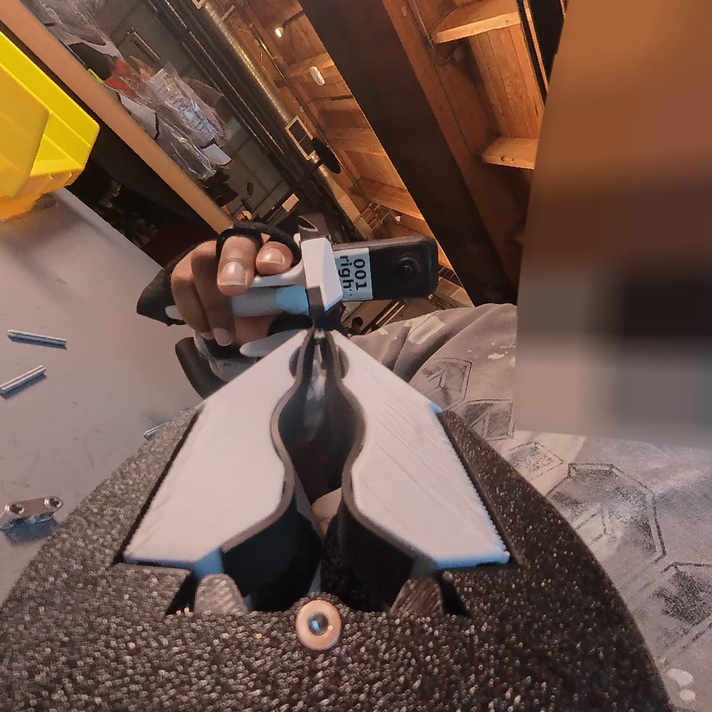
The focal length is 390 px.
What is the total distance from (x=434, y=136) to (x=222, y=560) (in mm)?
4870

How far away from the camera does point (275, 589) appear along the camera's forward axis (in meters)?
0.237

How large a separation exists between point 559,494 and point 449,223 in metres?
5.058

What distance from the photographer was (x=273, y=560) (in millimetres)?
68

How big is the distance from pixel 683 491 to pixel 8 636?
316 mm

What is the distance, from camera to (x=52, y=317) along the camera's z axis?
0.276 meters

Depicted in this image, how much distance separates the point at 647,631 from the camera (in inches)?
8.42

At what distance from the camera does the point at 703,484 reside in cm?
24.5

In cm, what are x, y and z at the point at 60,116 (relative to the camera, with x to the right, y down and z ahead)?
(-34.4, -27.5, 43.9)

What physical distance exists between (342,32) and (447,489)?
4.606m

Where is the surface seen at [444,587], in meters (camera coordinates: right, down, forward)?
(0.013, 0.036, 0.060)

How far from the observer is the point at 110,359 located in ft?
0.978

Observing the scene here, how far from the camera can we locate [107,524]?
0.064m

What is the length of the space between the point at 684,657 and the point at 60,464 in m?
0.329

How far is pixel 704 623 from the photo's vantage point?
206 mm

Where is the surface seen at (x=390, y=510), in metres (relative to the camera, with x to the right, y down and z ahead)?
(0.006, 0.029, 0.071)

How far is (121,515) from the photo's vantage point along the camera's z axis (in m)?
0.066

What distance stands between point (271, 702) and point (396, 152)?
4.859 metres
